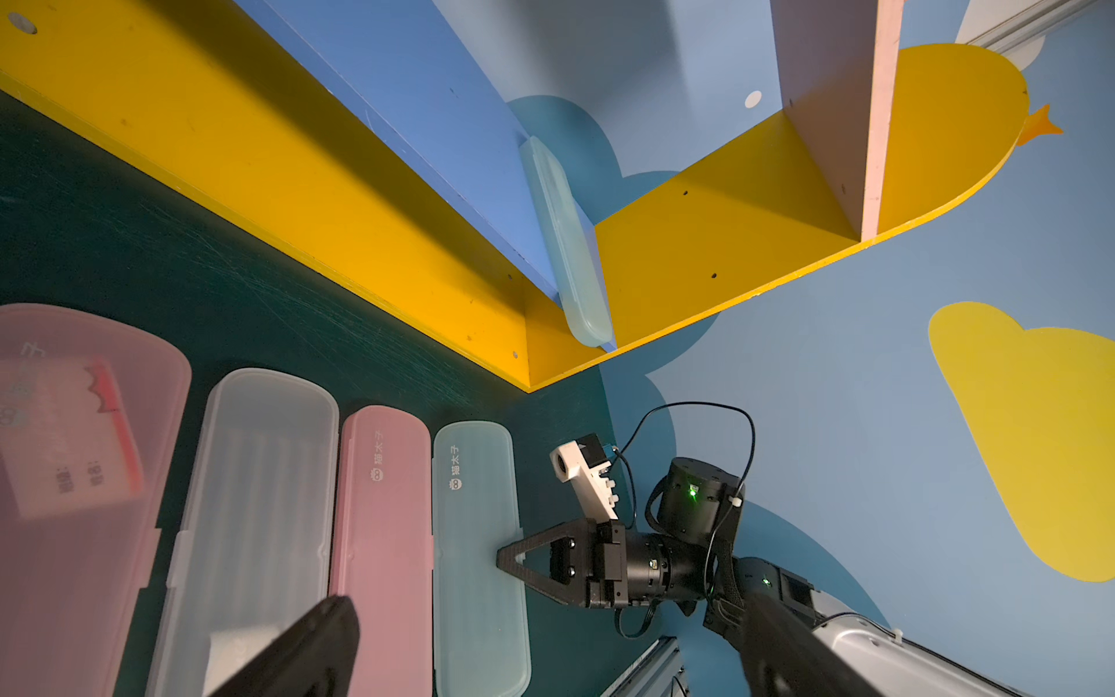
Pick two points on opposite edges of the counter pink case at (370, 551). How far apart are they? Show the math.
True size ≈ 7.7 cm
Opposite edges: (333, 551), (433, 551)
Size in the image = 433 - 333 = 100 px
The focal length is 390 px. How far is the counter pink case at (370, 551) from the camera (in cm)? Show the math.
Distance = focal length × true size / size in the image = 390 × 7.7 / 100 = 30.0 cm
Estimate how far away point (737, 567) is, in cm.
34.6
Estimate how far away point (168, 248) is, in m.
0.24
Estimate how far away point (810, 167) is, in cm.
40.6
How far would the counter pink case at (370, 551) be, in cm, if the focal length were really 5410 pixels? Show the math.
Distance = focal length × true size / size in the image = 5410 × 7.7 / 100 = 416.6 cm
